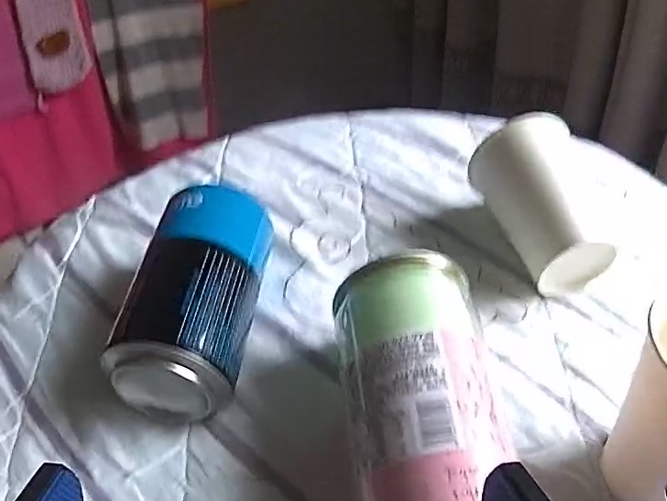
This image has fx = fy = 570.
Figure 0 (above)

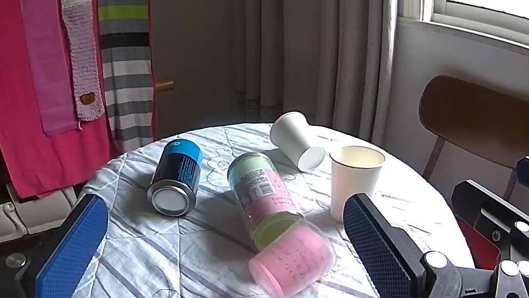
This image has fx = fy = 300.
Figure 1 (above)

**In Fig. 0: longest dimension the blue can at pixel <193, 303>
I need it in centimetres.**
12.1

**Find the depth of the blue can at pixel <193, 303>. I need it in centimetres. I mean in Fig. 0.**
25.0

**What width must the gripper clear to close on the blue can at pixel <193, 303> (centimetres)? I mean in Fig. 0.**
6.1

